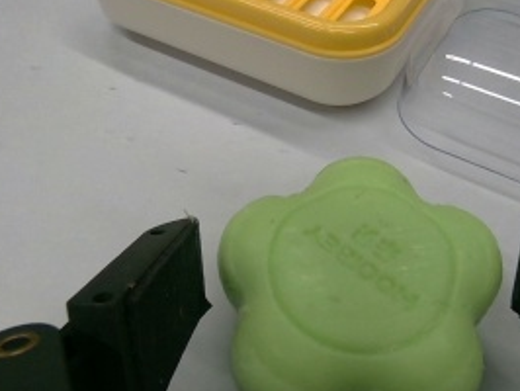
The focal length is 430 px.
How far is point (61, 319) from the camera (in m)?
0.117
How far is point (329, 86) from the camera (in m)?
0.144
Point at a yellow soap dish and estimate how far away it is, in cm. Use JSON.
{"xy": [282, 32], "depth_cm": 13.4}
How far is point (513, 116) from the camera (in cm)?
15.8
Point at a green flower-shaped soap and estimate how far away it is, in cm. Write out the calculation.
Position in the image: (358, 294)
Edge pixels: (223, 286), (490, 303)
Size in the image = √((490 - 223)² + (303 - 286)²) = 268 px
Real size ≈ 5.6 cm
Depth = focal length · real size / size in the image = 430 · 5.6 / 268 = 9.0 cm
